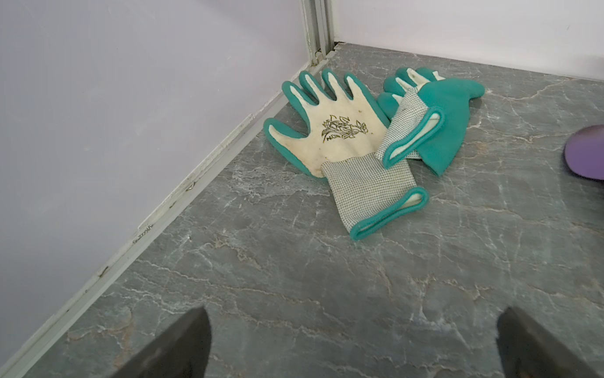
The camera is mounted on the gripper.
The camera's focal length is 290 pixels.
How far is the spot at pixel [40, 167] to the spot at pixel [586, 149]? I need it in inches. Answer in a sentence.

A straight line from the spot at pixel [40, 167] to the spot at pixel [586, 149] would be 16.9 in long.

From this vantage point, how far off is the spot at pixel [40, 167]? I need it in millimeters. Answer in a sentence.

From the lens, the spot at pixel [40, 167] is about 248 mm away.

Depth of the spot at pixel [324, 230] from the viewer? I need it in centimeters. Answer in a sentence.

Along the camera's viewing axis, the spot at pixel [324, 230] is 23.6 cm out.

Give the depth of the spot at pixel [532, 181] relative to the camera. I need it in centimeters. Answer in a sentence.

The camera sees the spot at pixel [532, 181] at a depth of 22.2 cm.

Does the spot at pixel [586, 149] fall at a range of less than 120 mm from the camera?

No.

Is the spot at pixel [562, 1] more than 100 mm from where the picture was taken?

Yes.

